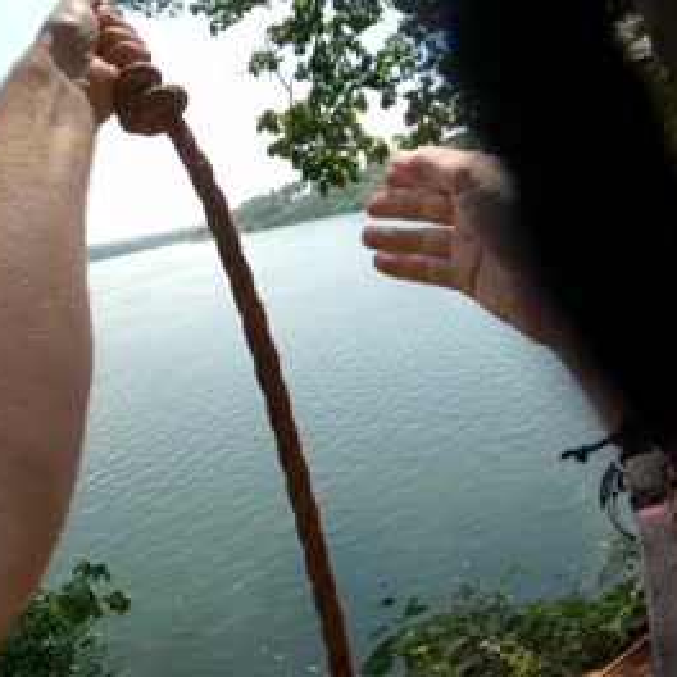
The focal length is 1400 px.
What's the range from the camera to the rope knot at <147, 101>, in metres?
1.573 m
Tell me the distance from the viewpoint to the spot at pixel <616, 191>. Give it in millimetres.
1493 mm
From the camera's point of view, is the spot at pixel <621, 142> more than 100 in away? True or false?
false
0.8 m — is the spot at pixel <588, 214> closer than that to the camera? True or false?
false
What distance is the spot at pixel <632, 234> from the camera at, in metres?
1.475 m
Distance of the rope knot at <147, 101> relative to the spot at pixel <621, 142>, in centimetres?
52.2 cm
